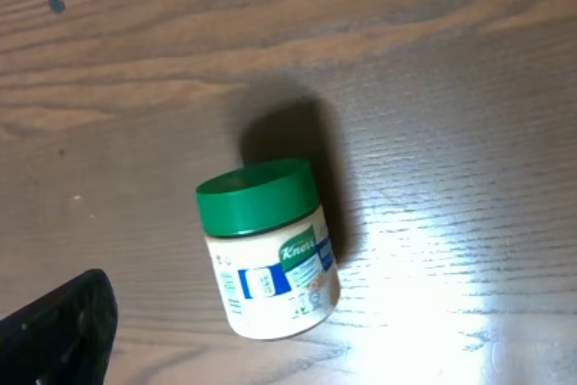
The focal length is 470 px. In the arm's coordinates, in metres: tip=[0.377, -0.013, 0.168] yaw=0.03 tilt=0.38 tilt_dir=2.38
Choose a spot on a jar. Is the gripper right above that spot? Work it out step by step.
Jar: pixel (269, 252)
Spot straight below the gripper: (424, 143)
Error right in the picture ≈ -0.068 m
Error up in the picture ≈ -0.047 m
Picture right, in the arm's axes = (cos(yaw), sin(yaw)) = (cos(0.03), sin(0.03)) = (1.000, 0.030)
Picture up, in the arm's axes = (-sin(yaw), cos(yaw)) = (-0.030, 1.000)
Move = error right · picture right + error up · picture up = -0.068 · (1.000, 0.030) + (-0.047) · (-0.030, 1.000) = (-0.067, -0.049) m
Goal = tip + move = (0.377, -0.013) + (-0.067, -0.049) = (0.310, -0.062) m
Length of the move = √((-0.067)² + (-0.049)²) = 0.083 m
Lined up (within 0.02 m)? 0.083 ≥ 0.02, so no
